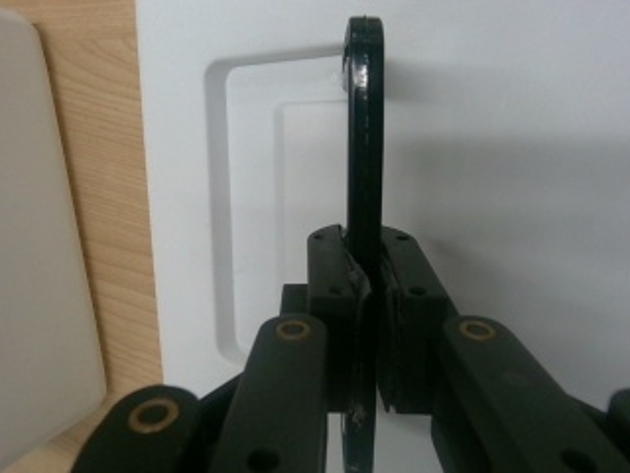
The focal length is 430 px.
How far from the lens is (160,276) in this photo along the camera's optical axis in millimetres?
174

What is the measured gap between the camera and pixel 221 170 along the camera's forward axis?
0.503ft

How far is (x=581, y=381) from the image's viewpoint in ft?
0.439

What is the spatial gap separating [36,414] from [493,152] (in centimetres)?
23.7

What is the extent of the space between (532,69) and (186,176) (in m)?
0.118

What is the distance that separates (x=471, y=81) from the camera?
0.129 metres

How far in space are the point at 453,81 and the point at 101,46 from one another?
0.169 metres

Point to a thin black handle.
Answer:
(361,148)

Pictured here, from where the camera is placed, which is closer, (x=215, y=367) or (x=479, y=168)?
(x=479, y=168)

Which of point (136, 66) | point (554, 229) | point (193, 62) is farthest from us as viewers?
point (136, 66)

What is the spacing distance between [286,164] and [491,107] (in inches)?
2.62

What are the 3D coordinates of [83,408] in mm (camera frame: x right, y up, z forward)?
(-127, -95, 235)

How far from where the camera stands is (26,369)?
20.6 centimetres

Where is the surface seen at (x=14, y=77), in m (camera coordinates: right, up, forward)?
(-0.143, 0.076, 0.205)

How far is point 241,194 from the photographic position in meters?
0.154

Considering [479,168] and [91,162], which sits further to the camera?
[91,162]

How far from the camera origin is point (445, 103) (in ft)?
0.439

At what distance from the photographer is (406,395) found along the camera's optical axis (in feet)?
0.252
